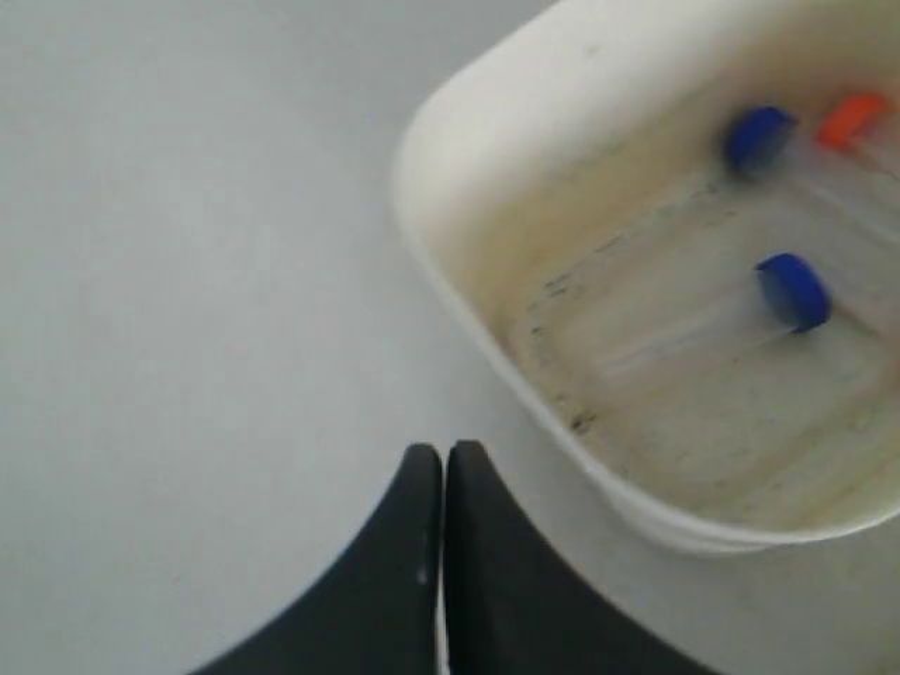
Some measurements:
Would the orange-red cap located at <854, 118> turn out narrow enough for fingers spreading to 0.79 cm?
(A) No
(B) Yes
A
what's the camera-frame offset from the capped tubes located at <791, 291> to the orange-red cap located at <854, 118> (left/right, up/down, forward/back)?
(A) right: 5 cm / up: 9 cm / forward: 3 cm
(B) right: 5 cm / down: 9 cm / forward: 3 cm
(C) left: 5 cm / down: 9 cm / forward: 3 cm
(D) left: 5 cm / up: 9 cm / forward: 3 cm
A
